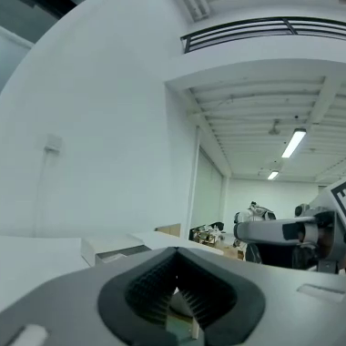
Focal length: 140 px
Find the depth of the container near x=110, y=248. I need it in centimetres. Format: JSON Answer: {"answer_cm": 46}
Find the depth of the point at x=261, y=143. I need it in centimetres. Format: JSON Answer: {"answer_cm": 289}
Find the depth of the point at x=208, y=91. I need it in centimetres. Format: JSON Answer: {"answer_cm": 187}
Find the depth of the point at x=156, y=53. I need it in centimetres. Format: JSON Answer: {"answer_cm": 134}
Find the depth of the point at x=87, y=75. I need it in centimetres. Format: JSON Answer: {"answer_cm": 73}
